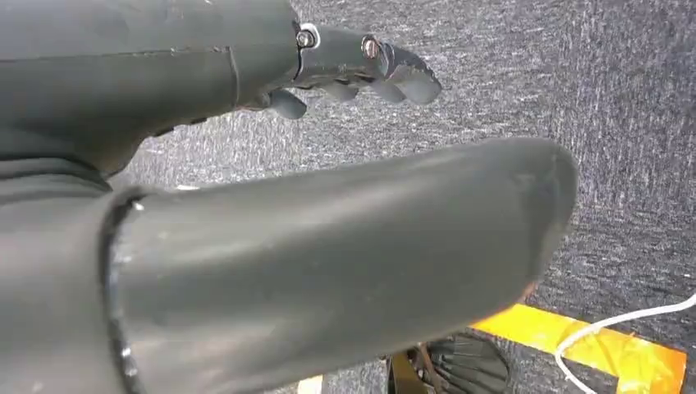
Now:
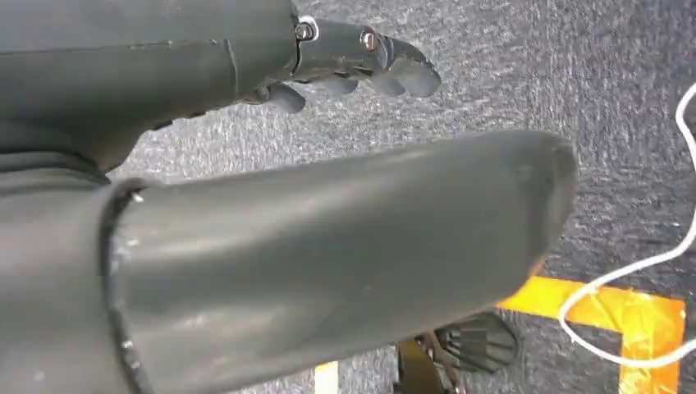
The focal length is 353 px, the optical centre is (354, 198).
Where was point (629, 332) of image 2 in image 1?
[625, 377]
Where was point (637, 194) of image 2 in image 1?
[650, 239]
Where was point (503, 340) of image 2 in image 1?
[496, 368]
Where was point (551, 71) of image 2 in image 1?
[577, 104]
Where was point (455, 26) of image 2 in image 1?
[483, 45]
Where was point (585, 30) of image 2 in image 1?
[617, 67]
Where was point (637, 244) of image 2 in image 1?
[644, 289]
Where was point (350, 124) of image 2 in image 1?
[363, 130]
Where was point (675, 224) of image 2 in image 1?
[686, 275]
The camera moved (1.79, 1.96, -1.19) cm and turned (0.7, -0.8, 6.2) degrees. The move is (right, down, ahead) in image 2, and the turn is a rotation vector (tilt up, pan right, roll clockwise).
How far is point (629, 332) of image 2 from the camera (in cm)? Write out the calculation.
In image 1: (625, 377)
Lens distortion: small
With the camera's turn undone = (625, 377) rotated by (-0.7, 0.8, -6.2) degrees = (653, 353)
Shift in x = 653 - 629 = 24 px
Pixels from centre = 653 - 354 = 299 px
Depth = (focal length * move right - pixels from centre * move ahead) / shift = (353 * 1.79 - 299 * (-1.19)) / 24 = (631.87 - (-355.81)) / 24 = 987.68 / 24 = 41.2 cm
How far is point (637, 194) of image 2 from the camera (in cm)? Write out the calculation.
In image 1: (650, 239)
Lens distortion: small
With the camera's turn undone = (650, 239) rotated by (-0.7, 0.8, -6.2) degrees = (662, 211)
Shift in x = 662 - 637 = 25 px
Pixels from centre = 662 - 354 = 308 px
Depth = (focal length * move right - pixels from centre * move ahead) / shift = (353 * 1.79 - 308 * (-1.19)) / 25 = (631.87 - (-366.52)) / 25 = 998.39 / 25 = 39.9 cm
